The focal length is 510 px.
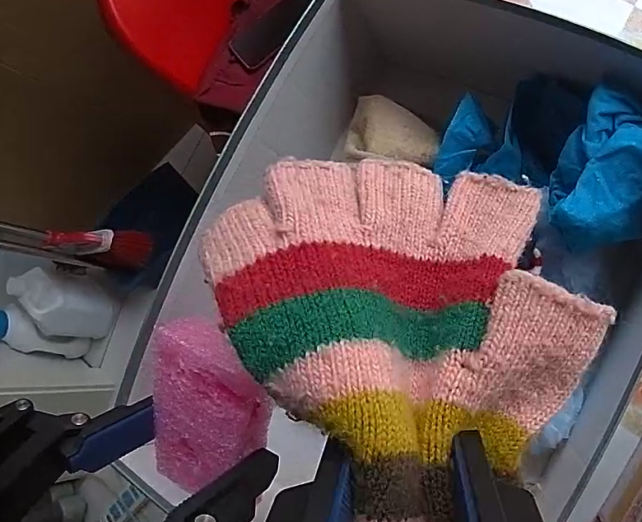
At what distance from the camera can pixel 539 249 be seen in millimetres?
220

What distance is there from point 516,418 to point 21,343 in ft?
3.644

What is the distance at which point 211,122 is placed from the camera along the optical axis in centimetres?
69.1

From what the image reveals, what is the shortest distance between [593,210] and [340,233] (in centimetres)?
11.9

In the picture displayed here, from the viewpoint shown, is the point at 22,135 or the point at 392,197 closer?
the point at 392,197

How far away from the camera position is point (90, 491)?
1065 mm

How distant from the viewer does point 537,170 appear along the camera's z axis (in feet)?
0.808

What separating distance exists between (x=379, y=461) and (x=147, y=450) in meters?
0.204

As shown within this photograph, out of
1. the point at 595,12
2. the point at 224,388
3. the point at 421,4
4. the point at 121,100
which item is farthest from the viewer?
the point at 121,100

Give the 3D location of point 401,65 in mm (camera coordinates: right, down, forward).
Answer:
(49, -130, 316)

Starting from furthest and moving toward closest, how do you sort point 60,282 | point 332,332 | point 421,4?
point 60,282 > point 421,4 > point 332,332

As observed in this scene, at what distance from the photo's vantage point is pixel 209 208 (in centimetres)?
24.3

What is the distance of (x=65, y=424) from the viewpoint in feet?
0.559

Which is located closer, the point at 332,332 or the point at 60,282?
the point at 332,332

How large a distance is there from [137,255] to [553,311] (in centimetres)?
92.4

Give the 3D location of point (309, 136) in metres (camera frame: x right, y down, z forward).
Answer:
(-0.008, -0.073, 0.292)

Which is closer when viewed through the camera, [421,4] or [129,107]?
[421,4]

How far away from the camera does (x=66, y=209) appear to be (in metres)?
0.949

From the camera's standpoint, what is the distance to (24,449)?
15.3 cm

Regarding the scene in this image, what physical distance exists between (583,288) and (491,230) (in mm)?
116

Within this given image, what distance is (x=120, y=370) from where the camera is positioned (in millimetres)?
1088

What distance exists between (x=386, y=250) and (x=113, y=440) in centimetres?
13.2

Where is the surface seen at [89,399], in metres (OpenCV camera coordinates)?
(-0.535, 0.295, 1.038)
